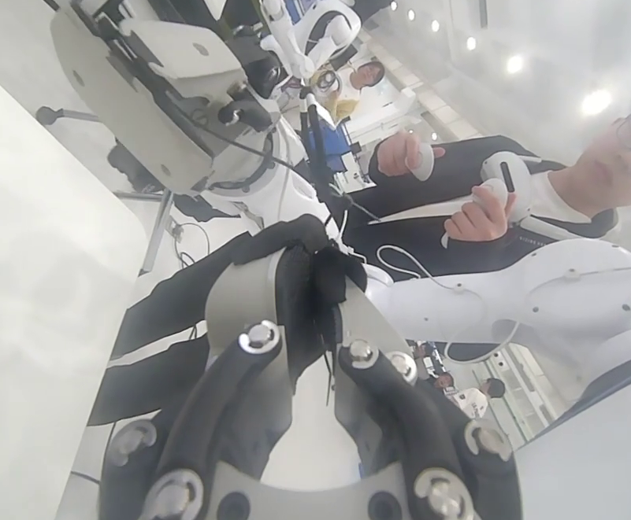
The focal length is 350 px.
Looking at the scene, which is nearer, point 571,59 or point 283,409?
point 283,409

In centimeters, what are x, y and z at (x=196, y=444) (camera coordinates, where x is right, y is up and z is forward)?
(-2.3, -3.6, 6.8)

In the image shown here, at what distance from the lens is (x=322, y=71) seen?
2.05m

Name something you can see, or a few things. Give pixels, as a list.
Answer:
- zip tie [328,377]

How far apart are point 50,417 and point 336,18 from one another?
213.6cm

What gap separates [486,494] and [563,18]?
18.288ft

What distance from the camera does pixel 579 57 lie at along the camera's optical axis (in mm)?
4011

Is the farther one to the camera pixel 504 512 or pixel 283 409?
pixel 283 409

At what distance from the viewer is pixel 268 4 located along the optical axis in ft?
5.57

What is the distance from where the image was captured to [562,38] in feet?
13.47

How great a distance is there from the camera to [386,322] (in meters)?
0.10

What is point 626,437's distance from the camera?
243 millimetres

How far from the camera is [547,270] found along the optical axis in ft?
1.21

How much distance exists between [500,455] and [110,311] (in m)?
0.52

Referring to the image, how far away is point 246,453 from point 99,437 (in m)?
1.31

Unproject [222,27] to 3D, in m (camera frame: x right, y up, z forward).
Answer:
(-0.773, 1.935, 2.933)

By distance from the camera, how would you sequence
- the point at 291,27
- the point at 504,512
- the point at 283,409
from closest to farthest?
the point at 504,512, the point at 283,409, the point at 291,27

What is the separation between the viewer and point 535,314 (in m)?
0.37
